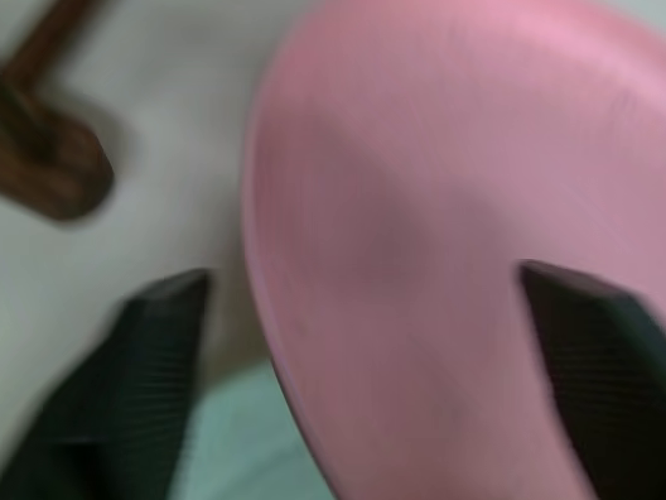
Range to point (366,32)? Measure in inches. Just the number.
5.9
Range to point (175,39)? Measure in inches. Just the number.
5.8
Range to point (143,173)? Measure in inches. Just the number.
5.4
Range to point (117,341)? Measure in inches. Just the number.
2.7
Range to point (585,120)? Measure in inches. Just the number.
7.2
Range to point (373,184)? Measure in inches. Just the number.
5.5
